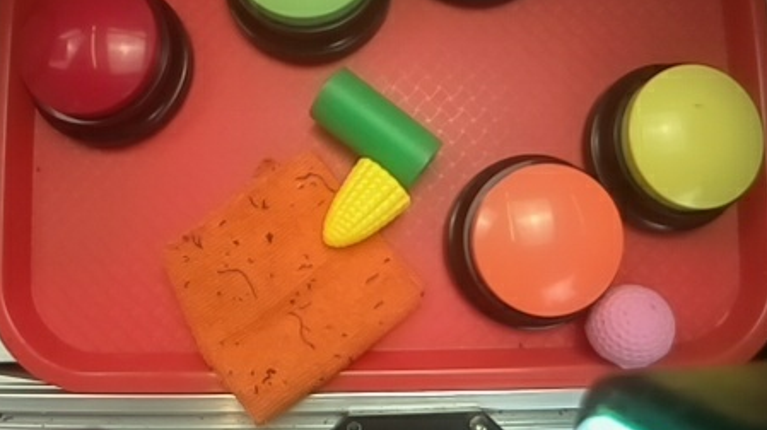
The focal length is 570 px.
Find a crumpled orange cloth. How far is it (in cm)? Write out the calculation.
Pixel: (289, 285)
Endpoints: (220, 208), (348, 364)
Size in the image = √((348 - 220)² + (364 - 208)²) = 202 px
Real size ≈ 9.6 cm
Depth = focal length × real size / size in the image = 570 × 9.6 / 202 = 27.1 cm
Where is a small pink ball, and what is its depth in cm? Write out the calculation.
Pixel: (634, 325)
Endpoints: (602, 357), (663, 297)
Size in the image = √((663 - 602)² + (357 - 297)²) = 86 px
Real size ≈ 4.0 cm
Depth = focal length × real size / size in the image = 570 × 4.0 / 86 = 26.5 cm
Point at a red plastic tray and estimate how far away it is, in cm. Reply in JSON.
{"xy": [38, 309], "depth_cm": 28.2}
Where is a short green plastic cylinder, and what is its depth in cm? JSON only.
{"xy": [376, 127], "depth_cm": 26.4}
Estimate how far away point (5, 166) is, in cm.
27.5
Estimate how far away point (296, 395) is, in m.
0.263
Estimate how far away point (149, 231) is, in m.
0.285
